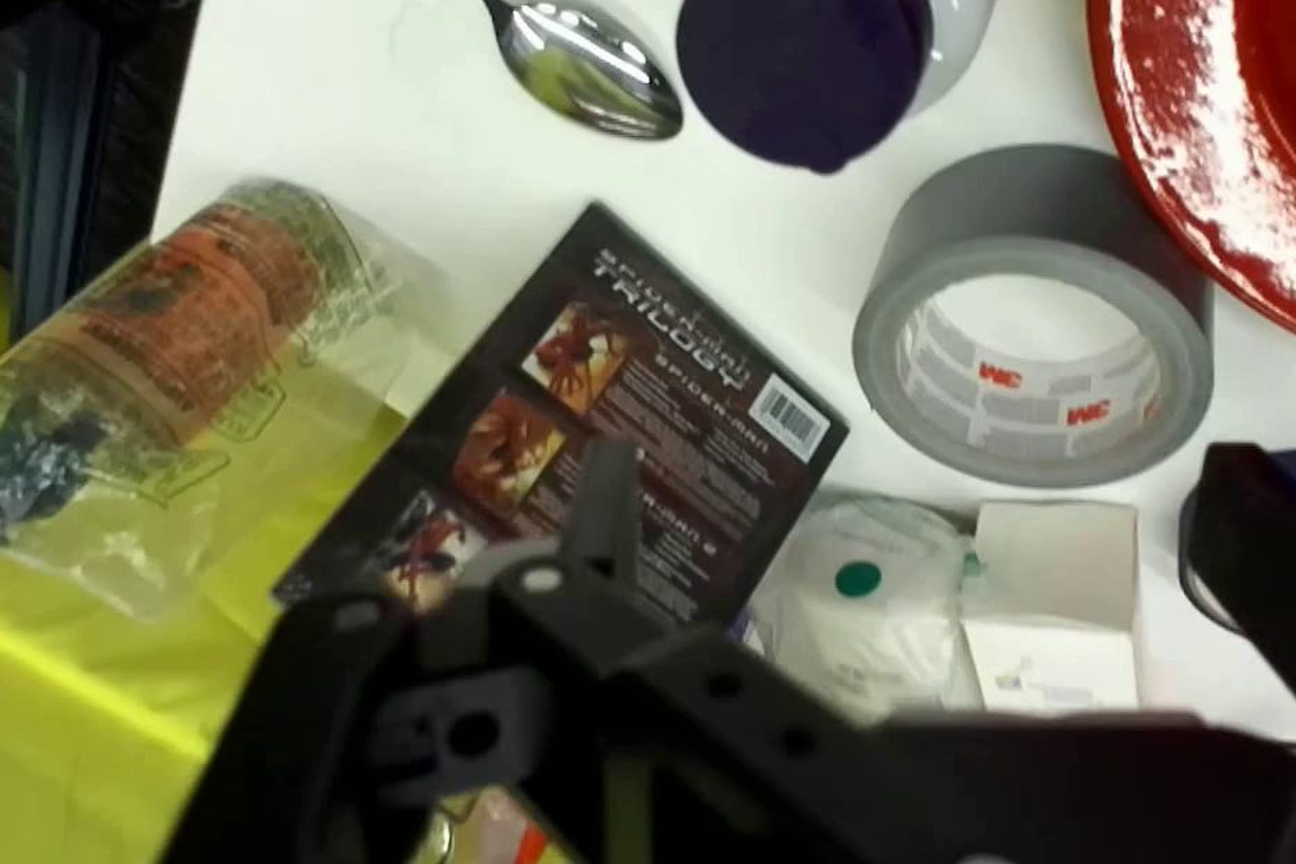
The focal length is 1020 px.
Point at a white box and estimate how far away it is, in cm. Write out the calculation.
Location: (1052, 602)
Edge pixels: (962, 608), (1137, 605)
Size in pixels = √((1137 - 962)² + (608 - 605)²) = 175 px
True size ≈ 6.1 cm
Depth = focal length · true size / size in pixels = 1020 · 6.1 / 175 = 35.6 cm
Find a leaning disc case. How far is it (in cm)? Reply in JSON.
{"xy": [635, 419], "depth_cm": 37.0}
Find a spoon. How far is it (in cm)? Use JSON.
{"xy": [587, 65], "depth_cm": 33.5}
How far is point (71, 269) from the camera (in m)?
2.106
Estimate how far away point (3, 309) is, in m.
2.292
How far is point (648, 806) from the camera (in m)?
0.095
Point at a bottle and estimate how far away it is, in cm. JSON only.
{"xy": [862, 4], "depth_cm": 17.6}
